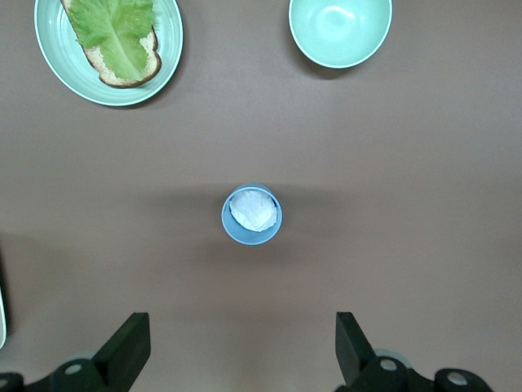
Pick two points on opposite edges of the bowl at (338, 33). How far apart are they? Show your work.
Real size ~ 12.3 cm
Opposite edges: (292, 34), (386, 34)
Size in pixels = 386 - 292 = 94 px
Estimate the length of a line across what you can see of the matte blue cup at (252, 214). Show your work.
Real size ~ 8.3 cm
Opposite edges: (252, 183), (252, 244)
Size in pixels = 244 - 183 = 61 px
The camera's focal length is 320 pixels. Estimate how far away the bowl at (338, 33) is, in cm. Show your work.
Depth = focal length * real size / size in pixels = 320 * 12.3 / 94 = 41.9 cm
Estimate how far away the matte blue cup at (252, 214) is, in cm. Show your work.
Depth = focal length * real size / size in pixels = 320 * 8.3 / 61 = 43.5 cm
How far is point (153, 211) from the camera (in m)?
0.511
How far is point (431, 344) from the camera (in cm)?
58.0
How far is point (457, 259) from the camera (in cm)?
54.4
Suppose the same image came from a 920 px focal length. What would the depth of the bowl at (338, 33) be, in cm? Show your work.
Depth = focal length * real size / size in pixels = 920 * 12.3 / 94 = 120.4 cm
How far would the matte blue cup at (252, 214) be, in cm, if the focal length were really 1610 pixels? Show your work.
Depth = focal length * real size / size in pixels = 1610 * 8.3 / 61 = 219.1 cm
